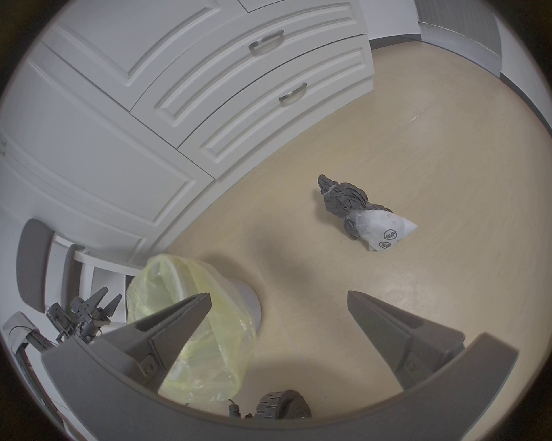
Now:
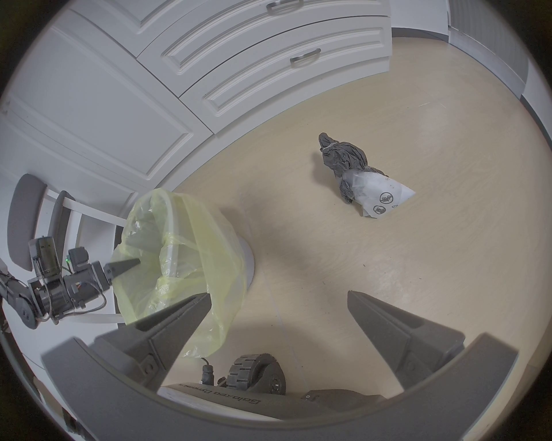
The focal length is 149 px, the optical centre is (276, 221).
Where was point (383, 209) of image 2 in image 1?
[388, 244]
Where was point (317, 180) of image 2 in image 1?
[321, 219]
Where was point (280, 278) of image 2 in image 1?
[296, 319]
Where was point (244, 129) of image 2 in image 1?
[243, 171]
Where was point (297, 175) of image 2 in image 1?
[301, 215]
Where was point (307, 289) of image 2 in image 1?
[324, 327]
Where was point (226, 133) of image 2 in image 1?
[226, 176]
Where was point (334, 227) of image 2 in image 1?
[343, 264]
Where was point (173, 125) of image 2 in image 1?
[174, 174]
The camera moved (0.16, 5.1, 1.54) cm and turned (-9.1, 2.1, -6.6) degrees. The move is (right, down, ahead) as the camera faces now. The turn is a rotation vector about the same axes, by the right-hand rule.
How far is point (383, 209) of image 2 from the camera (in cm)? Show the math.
In image 1: (388, 244)
Lens distortion: too large to triangulate
Estimated depth ≈ 24.4 cm
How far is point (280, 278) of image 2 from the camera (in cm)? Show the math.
In image 1: (296, 319)
Lens distortion: too large to triangulate
Estimated depth ≈ 33.0 cm
